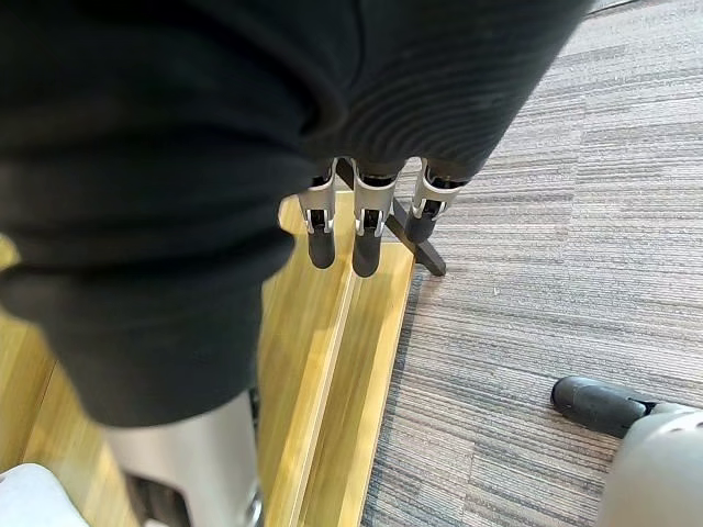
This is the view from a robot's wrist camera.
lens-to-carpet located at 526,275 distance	53.9 centimeters
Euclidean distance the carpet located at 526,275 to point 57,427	64.6 centimeters
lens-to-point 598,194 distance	51.5 centimeters
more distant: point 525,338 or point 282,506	point 525,338
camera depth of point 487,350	54.0 centimeters
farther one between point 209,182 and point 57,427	point 57,427
